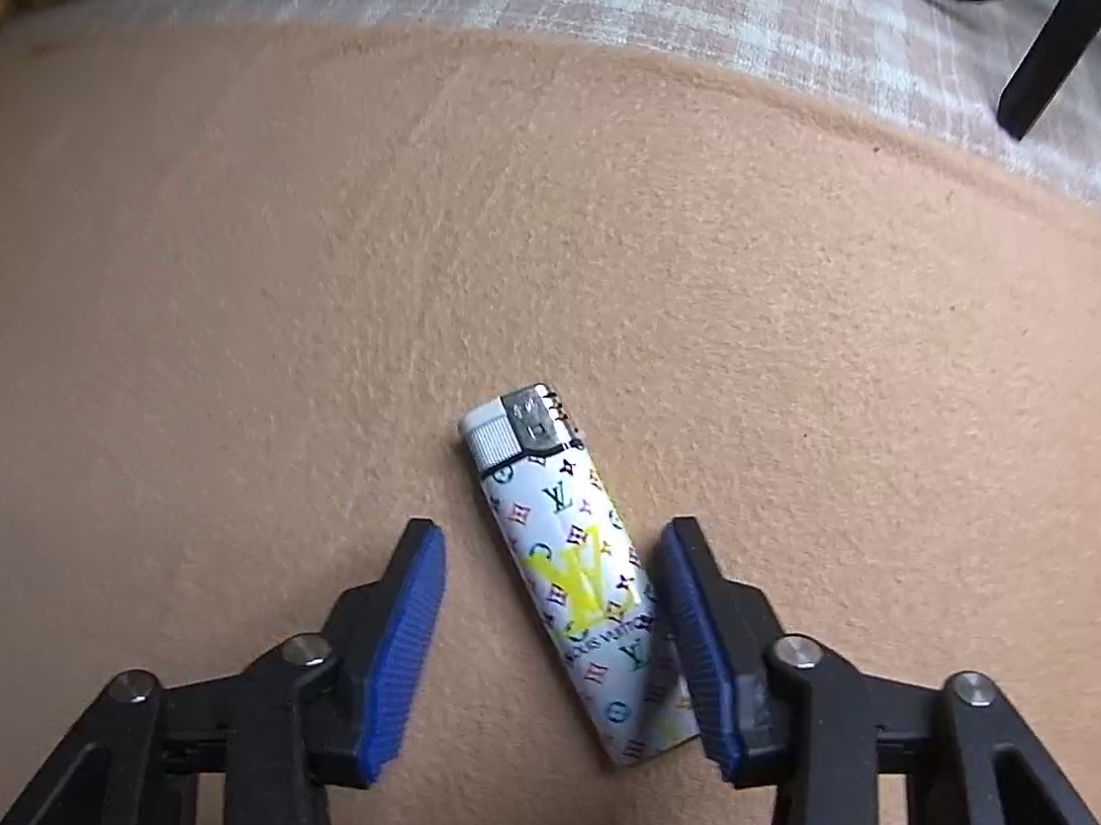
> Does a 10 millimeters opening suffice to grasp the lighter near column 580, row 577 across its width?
No
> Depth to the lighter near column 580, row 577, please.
0.117 meters, roughly.
